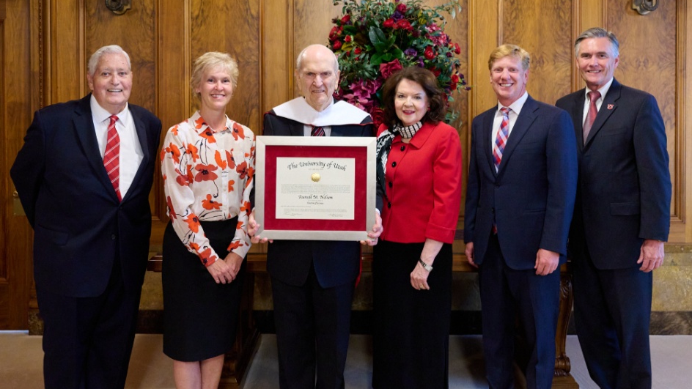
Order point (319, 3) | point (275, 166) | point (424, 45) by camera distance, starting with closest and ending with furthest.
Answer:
point (275, 166), point (424, 45), point (319, 3)

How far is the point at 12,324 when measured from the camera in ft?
10.5

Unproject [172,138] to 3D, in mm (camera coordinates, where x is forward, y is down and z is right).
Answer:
(1800, -225, -690)

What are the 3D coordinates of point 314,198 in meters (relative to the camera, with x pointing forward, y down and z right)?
(1.69, 0.02, -0.12)

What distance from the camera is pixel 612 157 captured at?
2041 mm

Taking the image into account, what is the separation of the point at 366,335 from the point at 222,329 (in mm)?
1472

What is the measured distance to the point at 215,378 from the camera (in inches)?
77.1

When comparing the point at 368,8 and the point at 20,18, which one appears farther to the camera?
the point at 20,18

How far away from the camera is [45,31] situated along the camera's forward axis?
302 cm

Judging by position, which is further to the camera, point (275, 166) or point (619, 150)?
point (619, 150)

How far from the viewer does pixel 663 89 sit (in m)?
3.08

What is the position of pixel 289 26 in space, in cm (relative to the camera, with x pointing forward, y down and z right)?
(304, -113, -38)

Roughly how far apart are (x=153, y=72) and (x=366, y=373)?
93.8 inches

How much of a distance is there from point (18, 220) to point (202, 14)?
1912 mm

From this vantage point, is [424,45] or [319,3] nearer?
[424,45]

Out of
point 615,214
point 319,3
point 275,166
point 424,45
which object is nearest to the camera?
point 275,166

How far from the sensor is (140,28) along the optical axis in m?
3.05

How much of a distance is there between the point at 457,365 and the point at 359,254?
127cm

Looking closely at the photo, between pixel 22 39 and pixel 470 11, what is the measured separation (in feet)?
10.0

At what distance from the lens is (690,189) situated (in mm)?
3103

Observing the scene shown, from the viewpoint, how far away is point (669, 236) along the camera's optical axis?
309 centimetres

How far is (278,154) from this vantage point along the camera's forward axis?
5.51ft

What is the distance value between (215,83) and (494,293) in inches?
59.3
